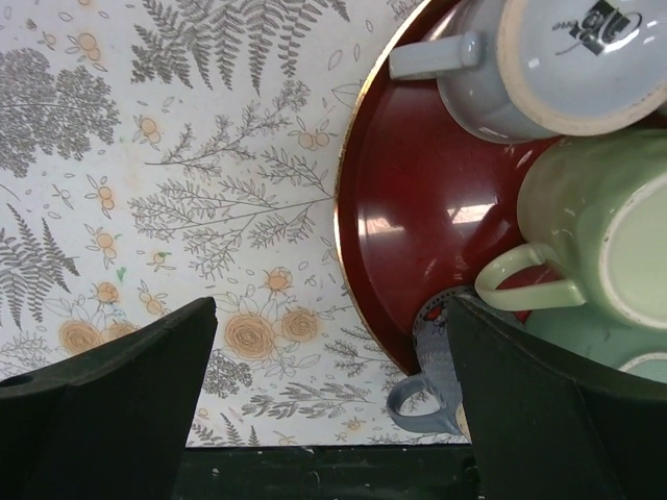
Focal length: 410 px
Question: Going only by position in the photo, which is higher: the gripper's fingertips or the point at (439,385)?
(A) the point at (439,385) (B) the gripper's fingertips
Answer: B

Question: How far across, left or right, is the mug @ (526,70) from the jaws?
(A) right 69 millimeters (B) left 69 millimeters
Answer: A

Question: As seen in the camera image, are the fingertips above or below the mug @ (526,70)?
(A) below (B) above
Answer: A

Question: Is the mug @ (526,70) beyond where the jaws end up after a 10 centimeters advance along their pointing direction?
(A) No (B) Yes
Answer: A

